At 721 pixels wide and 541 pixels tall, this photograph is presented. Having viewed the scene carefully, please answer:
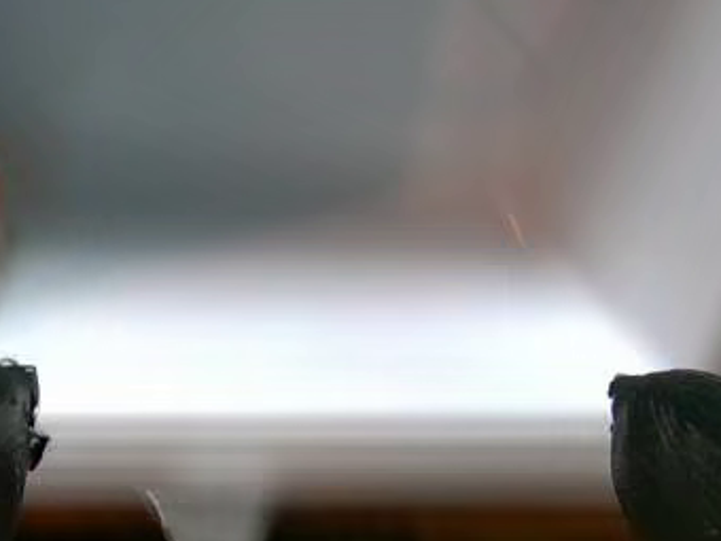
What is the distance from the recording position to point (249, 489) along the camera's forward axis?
0.297m

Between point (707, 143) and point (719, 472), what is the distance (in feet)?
0.819

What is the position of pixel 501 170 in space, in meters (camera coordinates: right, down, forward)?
(0.072, -0.052, 0.463)

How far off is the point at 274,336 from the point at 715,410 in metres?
0.254

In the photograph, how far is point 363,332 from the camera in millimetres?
339

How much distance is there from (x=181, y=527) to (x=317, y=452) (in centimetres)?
5.3

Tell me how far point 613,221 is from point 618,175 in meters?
0.019

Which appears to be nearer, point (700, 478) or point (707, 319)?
point (700, 478)

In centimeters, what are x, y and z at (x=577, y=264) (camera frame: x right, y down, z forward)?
(9.5, -0.3, 39.3)

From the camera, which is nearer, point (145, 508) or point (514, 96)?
point (145, 508)

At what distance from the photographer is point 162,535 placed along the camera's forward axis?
29.4 cm

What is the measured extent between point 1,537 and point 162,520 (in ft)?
0.705

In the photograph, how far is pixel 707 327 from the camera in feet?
1.004

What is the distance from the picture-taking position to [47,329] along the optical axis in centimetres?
31.1

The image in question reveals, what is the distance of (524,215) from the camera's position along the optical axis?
0.442m

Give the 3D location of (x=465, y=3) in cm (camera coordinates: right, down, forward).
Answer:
(5.1, -13.5, 44.5)

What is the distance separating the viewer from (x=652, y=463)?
3.71 inches

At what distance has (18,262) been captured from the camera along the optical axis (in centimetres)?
35.1

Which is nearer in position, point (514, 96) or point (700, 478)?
point (700, 478)

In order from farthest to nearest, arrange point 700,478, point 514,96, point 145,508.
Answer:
point 514,96 → point 145,508 → point 700,478

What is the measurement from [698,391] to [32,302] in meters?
0.287

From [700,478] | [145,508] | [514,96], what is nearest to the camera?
[700,478]

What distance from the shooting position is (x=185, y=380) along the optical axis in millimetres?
299
